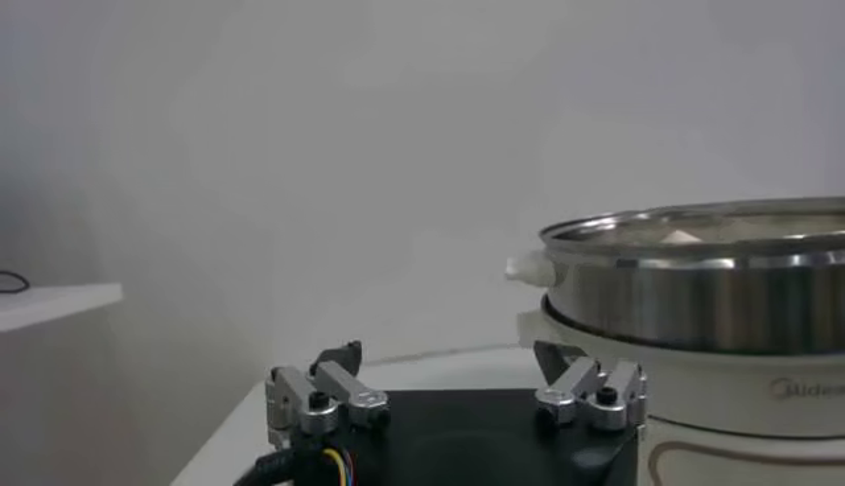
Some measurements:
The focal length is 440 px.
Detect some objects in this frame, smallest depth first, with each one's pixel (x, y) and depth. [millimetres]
white electric steamer pot: [733, 313]; 260 mm
white wall shelf: [36, 305]; 405 mm

